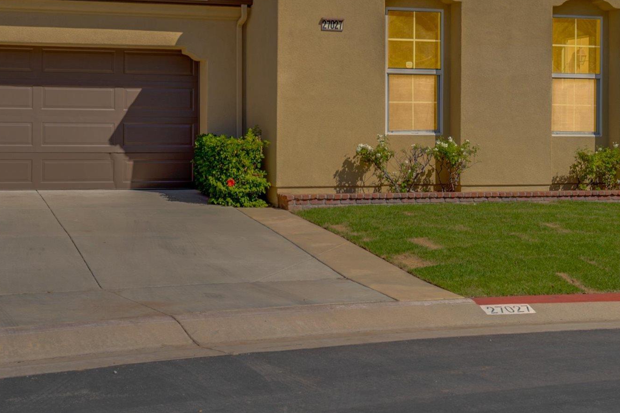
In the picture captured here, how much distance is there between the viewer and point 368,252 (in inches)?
473

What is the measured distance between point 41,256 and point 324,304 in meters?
3.51

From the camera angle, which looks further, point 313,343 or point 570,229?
point 570,229

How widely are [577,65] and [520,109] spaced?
1.52m

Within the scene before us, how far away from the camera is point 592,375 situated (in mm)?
7639

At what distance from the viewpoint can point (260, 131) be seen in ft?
51.5

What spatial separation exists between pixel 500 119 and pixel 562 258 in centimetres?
478

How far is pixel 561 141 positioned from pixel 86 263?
345 inches

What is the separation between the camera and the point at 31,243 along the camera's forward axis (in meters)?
11.7

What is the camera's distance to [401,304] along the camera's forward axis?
954cm

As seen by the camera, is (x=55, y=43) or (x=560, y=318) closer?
(x=560, y=318)

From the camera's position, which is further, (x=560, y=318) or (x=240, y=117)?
(x=240, y=117)

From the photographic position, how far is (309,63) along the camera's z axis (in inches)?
588

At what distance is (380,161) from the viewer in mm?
15297

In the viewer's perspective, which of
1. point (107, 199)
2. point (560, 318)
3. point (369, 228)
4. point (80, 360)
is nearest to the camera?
point (80, 360)

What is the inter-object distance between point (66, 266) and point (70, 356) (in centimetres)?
288

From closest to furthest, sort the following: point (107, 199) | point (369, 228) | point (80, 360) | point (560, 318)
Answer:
1. point (80, 360)
2. point (560, 318)
3. point (369, 228)
4. point (107, 199)

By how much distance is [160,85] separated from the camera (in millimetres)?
16693

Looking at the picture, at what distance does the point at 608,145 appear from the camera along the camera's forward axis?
1686 cm

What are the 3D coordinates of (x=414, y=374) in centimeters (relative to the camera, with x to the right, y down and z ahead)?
(75, 121, 757)

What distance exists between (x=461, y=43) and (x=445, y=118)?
122 centimetres

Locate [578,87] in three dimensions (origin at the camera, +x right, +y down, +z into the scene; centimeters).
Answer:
(440, -197, 1678)

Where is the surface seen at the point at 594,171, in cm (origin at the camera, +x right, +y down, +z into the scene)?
(450, -57, 1636)
